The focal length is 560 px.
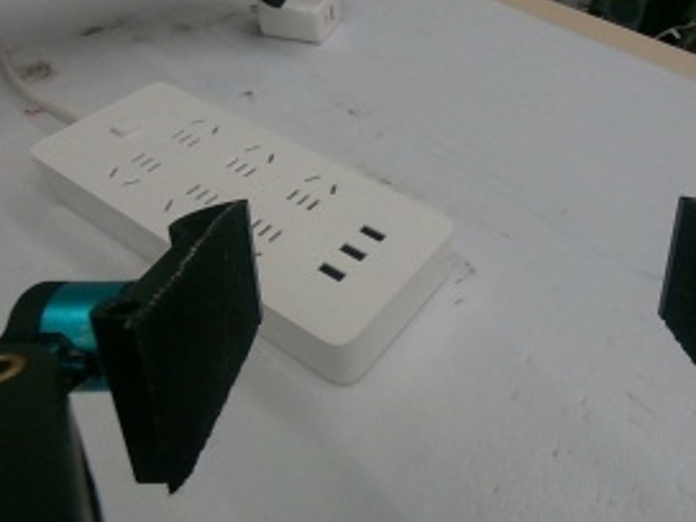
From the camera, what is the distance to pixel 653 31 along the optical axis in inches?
56.54

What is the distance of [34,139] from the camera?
0.368m

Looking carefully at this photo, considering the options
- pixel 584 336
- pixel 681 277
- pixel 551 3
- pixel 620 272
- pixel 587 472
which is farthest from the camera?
pixel 551 3

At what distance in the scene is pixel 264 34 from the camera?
45.0cm

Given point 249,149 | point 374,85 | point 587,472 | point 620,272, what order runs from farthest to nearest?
1. point 374,85
2. point 249,149
3. point 620,272
4. point 587,472

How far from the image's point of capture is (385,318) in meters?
0.227

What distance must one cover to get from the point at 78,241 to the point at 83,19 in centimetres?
27.5

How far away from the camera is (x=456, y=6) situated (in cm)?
47.4

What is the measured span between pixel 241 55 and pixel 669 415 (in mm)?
373

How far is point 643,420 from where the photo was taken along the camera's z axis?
20.9 cm

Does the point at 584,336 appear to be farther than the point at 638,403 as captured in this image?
Yes

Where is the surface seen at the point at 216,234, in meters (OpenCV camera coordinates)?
(-0.022, -0.005, 0.098)

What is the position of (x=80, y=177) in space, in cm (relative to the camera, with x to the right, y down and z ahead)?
(-12.9, -4.1, 28.9)

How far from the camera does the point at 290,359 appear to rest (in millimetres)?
243

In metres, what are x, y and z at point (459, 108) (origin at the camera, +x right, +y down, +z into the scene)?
(0.075, -0.102, 0.366)

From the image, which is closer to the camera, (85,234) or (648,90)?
(85,234)

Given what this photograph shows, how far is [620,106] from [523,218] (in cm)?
13.9

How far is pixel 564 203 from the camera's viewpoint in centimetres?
29.7

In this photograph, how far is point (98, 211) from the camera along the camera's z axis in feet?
0.956

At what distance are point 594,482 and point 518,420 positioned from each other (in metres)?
0.035

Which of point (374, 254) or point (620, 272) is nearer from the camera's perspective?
point (374, 254)

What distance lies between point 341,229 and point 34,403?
0.192 meters

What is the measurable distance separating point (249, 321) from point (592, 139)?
0.296m
